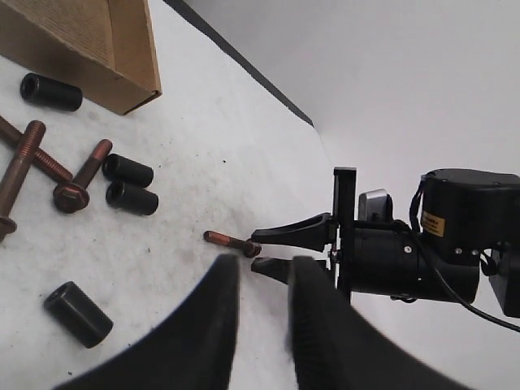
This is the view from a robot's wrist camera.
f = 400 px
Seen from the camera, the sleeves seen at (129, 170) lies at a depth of 29 cm.
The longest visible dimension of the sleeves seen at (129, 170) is 4 cm.
